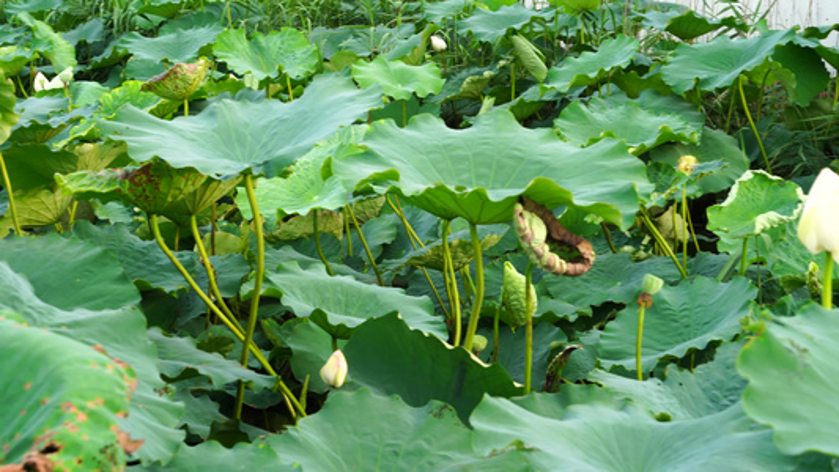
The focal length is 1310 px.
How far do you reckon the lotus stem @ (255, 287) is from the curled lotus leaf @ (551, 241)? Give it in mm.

The distance is about 581 millimeters.

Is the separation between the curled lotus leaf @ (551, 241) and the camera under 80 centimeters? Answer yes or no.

no

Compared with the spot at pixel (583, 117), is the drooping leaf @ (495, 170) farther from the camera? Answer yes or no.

no

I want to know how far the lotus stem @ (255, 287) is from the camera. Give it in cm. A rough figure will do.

The camera is 232 centimeters from the lotus stem @ (255, 287).

